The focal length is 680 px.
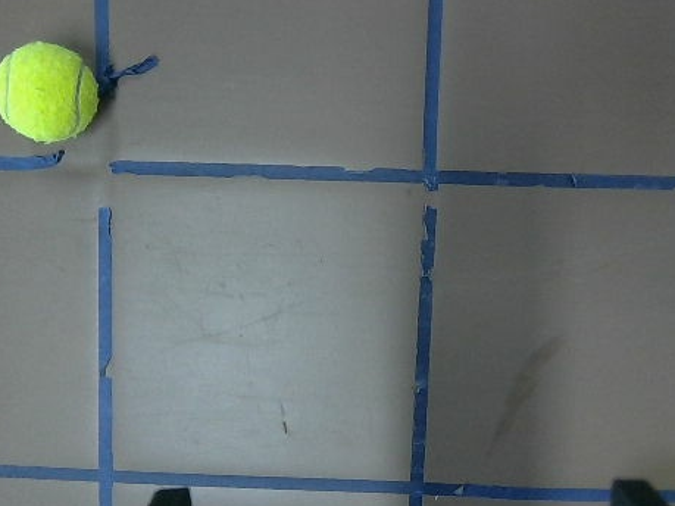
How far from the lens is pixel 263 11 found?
488mm

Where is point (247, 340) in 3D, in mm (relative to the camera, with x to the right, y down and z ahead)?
(-68, 66, 516)

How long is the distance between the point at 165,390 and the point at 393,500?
0.195 metres

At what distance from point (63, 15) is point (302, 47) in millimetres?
173

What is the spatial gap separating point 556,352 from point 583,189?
12.3cm

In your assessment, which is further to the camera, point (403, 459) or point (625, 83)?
point (403, 459)

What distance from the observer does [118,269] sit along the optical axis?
1.682ft

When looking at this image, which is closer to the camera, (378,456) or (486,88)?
(486,88)

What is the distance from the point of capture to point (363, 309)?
510mm

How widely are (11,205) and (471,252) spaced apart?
13.55 inches

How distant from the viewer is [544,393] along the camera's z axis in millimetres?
513

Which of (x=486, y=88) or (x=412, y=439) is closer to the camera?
(x=486, y=88)

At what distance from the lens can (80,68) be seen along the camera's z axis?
461 millimetres

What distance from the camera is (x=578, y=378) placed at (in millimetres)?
511

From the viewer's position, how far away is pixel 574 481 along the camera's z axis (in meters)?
0.520

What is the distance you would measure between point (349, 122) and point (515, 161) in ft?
0.408

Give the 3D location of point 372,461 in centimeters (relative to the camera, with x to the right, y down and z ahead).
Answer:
(2.7, 16.0, 52.3)

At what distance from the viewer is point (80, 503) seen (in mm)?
535

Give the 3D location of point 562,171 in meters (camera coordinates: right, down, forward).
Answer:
(0.164, -0.060, 0.494)

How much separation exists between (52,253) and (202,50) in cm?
18.8

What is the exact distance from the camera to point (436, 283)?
50.6cm
